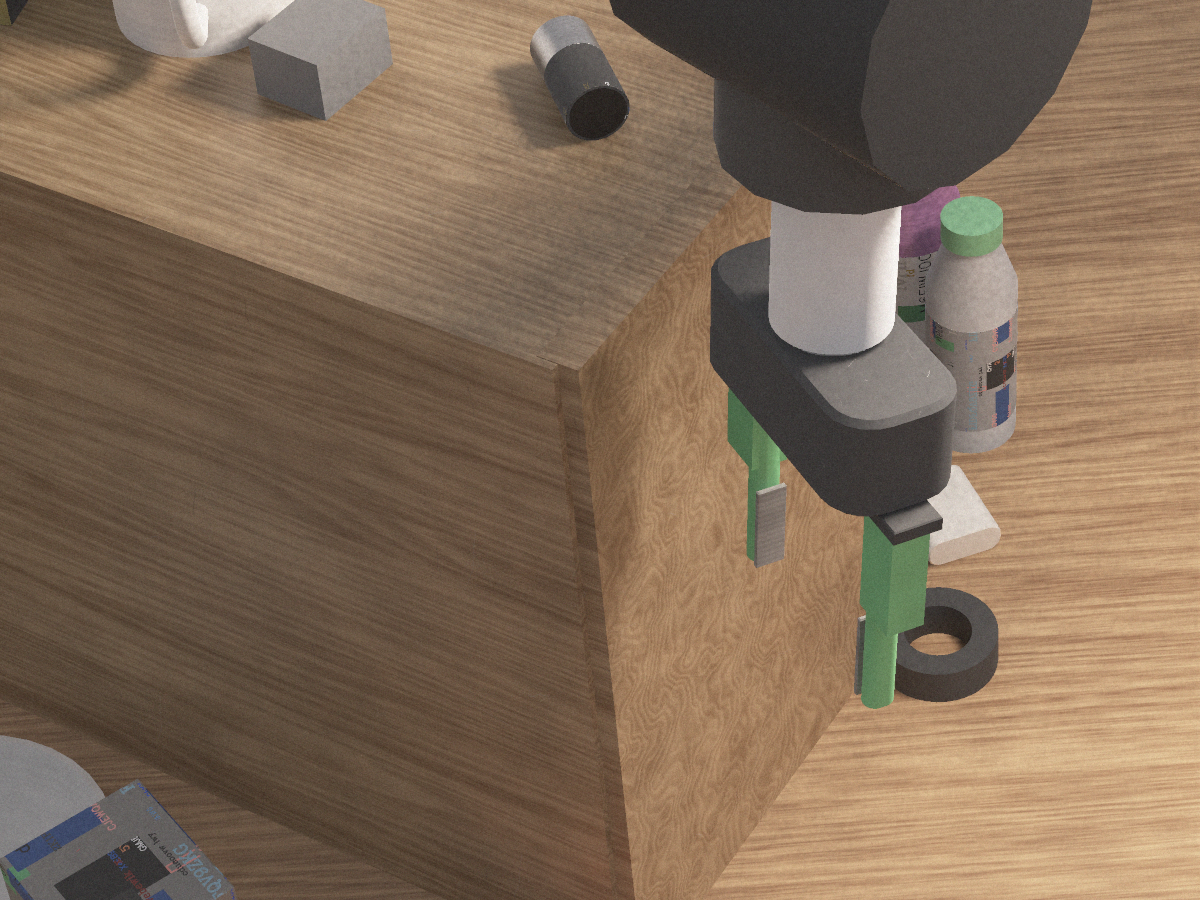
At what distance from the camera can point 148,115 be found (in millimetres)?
1311

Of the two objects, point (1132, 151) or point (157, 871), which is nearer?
point (157, 871)

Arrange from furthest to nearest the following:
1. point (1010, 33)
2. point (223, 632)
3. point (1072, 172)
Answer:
1. point (1072, 172)
2. point (223, 632)
3. point (1010, 33)

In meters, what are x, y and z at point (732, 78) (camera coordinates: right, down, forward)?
(0.042, -0.117, 1.032)

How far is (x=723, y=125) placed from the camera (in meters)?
1.061

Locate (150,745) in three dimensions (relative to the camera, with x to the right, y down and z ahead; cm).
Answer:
(-20.9, 13.8, 152.3)

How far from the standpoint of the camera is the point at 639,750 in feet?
4.392

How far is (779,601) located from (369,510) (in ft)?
0.691

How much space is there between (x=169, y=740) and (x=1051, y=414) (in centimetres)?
48.0

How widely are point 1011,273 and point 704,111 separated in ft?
1.138

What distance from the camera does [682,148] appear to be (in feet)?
4.165

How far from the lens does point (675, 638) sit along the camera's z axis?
1.334m

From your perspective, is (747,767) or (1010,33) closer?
(1010,33)

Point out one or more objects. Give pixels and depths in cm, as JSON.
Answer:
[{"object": "battery", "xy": [579, 78], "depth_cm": 126.5}, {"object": "bottle", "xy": [975, 321], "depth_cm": 158.8}]

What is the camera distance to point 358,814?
4.788 ft

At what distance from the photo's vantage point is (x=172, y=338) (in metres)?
1.300

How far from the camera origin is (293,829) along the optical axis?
1.500 metres

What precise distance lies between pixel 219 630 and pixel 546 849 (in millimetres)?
173
